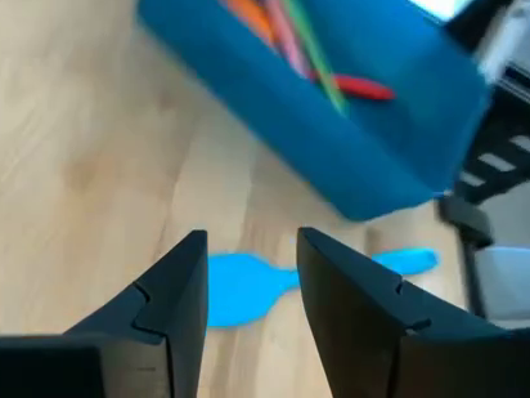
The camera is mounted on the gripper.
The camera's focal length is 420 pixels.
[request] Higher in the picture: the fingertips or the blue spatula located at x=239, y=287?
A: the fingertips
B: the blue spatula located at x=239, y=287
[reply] A
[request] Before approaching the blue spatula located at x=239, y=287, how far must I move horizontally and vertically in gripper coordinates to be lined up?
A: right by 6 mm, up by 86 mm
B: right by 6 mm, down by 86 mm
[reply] B
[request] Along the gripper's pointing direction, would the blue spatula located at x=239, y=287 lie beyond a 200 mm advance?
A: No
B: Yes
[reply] A
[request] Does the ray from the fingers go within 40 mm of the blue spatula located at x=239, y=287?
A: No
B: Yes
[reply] A
